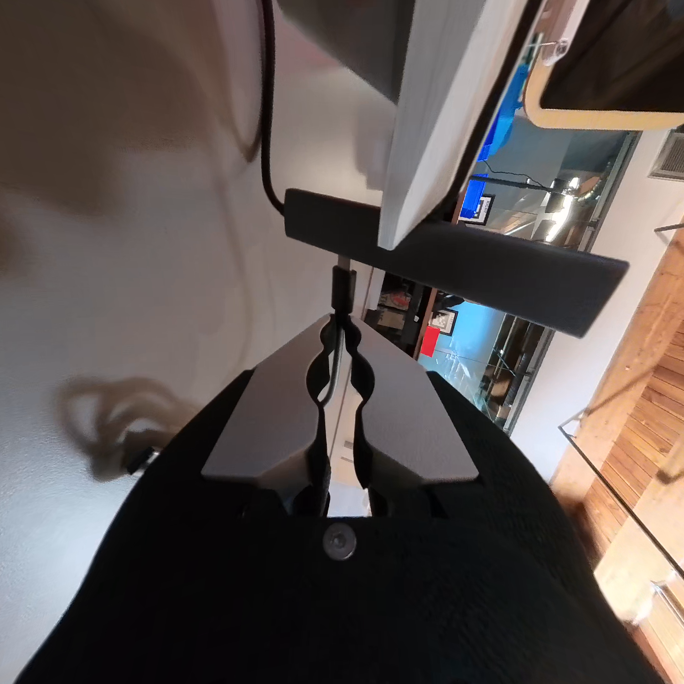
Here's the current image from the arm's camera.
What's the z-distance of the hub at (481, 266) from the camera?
Maybe 9.0 cm.

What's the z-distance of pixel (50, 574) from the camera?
Maybe 9.9 cm.

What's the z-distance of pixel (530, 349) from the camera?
Maybe 368.0 cm.

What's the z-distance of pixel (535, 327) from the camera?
Maybe 362.8 cm.

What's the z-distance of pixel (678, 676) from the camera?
Maybe 224.1 cm.

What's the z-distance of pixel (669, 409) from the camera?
Maybe 290.4 cm.

